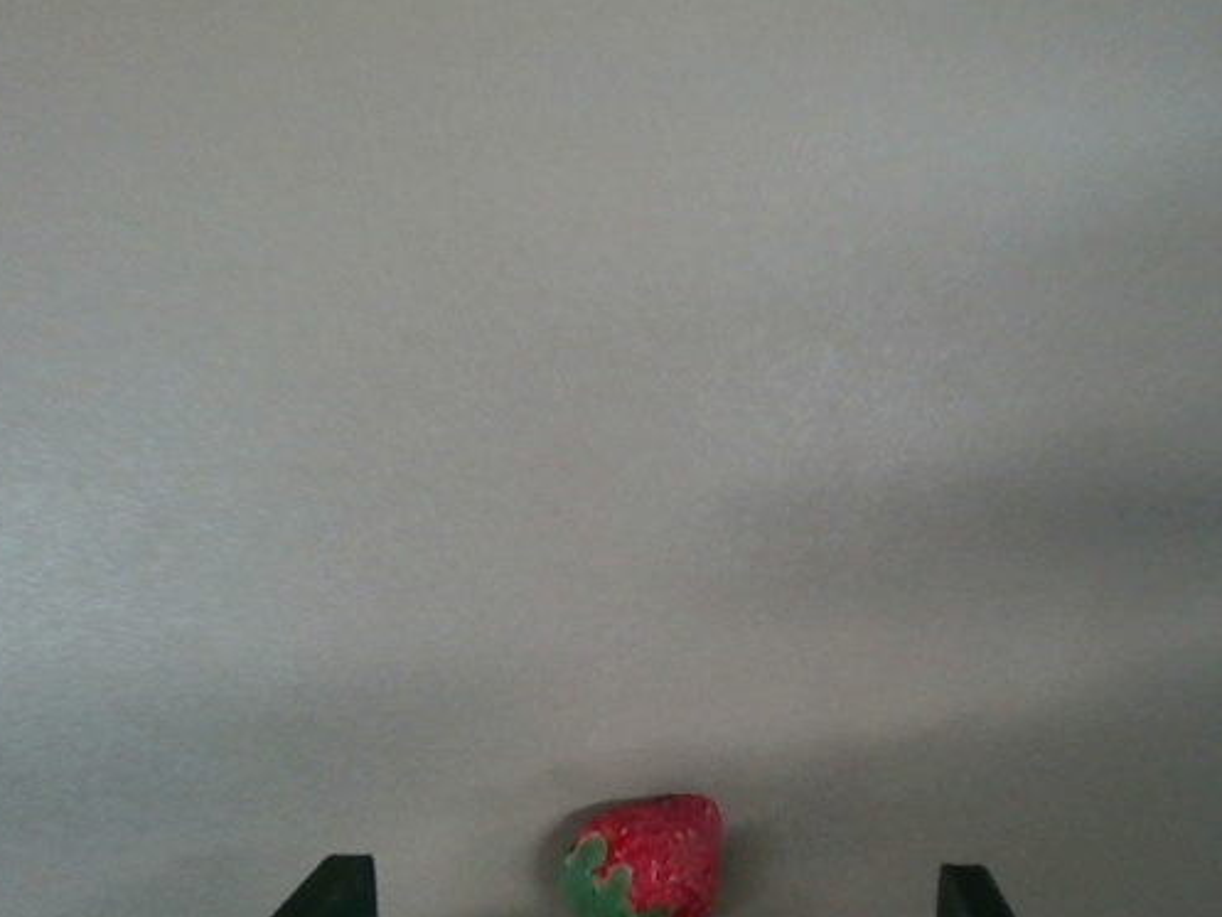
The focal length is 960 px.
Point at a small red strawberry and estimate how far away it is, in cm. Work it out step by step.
Location: (638, 876)
Opposite edges: (561, 880), (716, 880)
Size in the image = 716 - 561 = 155 px
True size ≈ 3.1 cm
Depth = focal length · true size / size in the image = 960 · 3.1 / 155 = 19.2 cm
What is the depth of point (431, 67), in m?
0.20
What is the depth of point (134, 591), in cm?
19.4
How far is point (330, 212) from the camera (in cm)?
20.0
